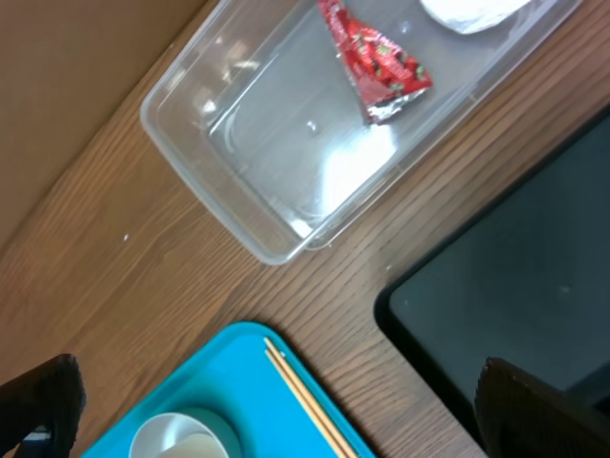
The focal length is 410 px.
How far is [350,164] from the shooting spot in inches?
15.74

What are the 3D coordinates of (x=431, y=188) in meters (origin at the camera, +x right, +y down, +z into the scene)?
(0.114, -0.036, 0.384)

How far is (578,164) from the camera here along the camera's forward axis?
0.351 m

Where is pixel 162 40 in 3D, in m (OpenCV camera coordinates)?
(-0.157, -0.207, 0.441)

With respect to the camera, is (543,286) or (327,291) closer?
(543,286)

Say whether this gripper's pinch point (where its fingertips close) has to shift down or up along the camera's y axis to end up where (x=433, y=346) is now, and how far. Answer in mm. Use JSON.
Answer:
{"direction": "down", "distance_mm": 72}

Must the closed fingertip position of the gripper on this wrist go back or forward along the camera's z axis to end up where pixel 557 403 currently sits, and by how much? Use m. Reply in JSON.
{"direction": "back", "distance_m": 0.021}

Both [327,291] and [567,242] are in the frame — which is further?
[327,291]

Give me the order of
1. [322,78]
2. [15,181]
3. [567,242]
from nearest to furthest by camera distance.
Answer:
1. [567,242]
2. [322,78]
3. [15,181]

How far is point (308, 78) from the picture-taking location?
1.335 ft

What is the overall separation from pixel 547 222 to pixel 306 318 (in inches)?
9.04

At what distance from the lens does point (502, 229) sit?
0.367m

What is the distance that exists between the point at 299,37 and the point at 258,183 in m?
0.150

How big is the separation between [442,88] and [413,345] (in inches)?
9.22

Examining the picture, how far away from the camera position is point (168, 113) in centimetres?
36.3

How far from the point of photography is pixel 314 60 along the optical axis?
0.405 metres

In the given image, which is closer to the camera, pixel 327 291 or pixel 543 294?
pixel 543 294

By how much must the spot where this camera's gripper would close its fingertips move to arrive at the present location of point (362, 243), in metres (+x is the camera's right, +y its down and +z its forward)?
(0.061, -0.020, 0.306)

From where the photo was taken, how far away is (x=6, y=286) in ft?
1.722

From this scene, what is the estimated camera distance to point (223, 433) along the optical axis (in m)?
0.412

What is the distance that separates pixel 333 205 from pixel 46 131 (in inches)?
12.54

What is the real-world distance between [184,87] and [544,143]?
31.2 centimetres

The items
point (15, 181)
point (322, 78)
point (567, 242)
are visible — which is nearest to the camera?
point (567, 242)

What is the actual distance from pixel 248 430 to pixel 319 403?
87 mm

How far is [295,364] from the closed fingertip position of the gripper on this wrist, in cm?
33.0

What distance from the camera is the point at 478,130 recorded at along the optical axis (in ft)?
1.222

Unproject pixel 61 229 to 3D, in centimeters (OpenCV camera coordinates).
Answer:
(-30.8, 0.1, 49.9)
